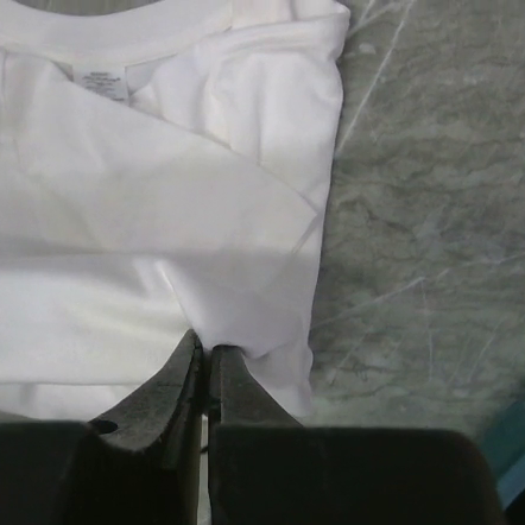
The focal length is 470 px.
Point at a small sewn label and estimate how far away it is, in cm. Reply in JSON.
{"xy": [105, 82], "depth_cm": 27.0}
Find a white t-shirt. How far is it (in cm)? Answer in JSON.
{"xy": [124, 166], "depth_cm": 27.8}
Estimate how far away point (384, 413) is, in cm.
30.4
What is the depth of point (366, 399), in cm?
30.3
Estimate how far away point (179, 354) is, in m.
0.116
